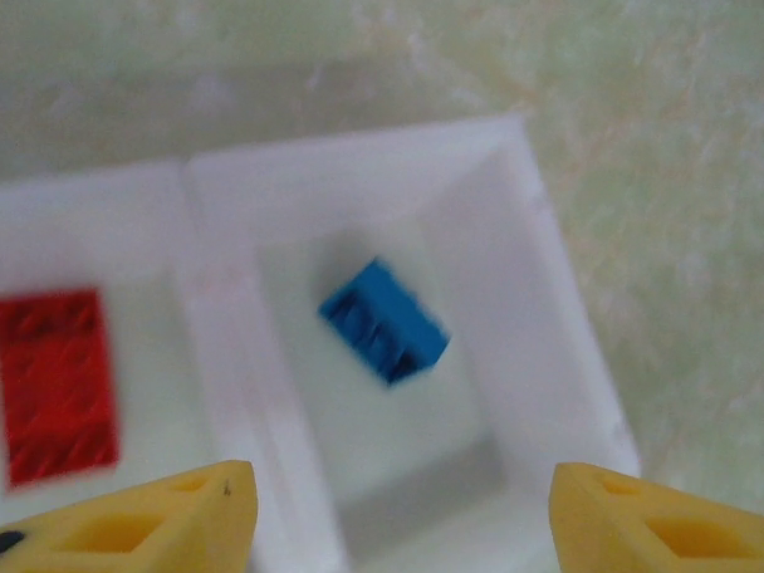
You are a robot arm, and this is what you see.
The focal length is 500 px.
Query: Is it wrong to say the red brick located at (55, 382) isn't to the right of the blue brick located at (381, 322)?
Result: no
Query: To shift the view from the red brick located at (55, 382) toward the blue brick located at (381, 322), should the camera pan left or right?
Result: right
